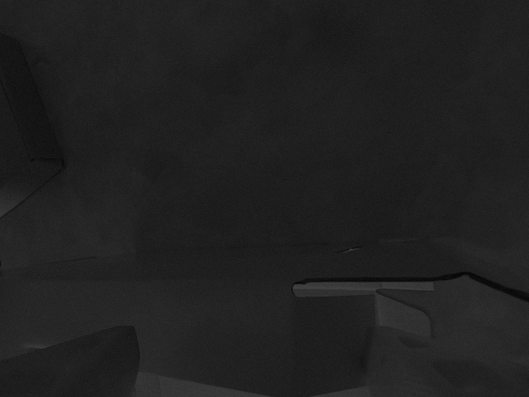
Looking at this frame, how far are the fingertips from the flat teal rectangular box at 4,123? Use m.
about 0.330 meters

